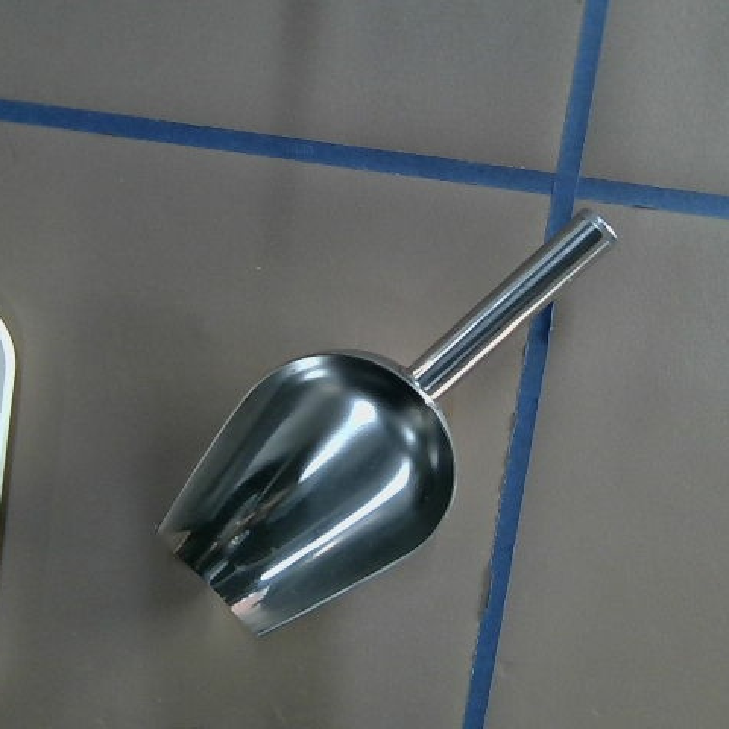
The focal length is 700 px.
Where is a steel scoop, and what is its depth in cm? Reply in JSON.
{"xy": [322, 482], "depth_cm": 30.6}
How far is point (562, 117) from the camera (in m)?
0.32
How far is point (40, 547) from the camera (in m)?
0.35
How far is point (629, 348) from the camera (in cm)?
32.4
